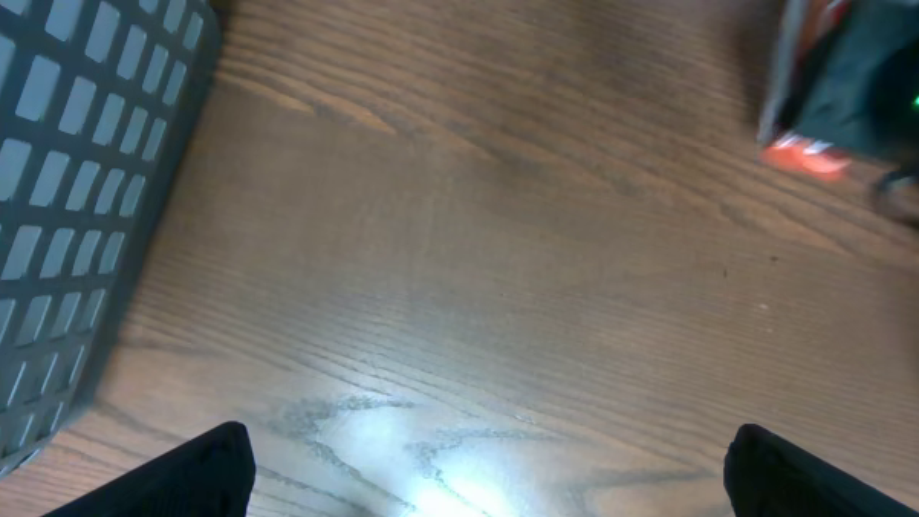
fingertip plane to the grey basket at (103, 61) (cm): 18.5
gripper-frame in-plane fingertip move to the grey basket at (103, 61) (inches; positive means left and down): (7.3, -2.4)
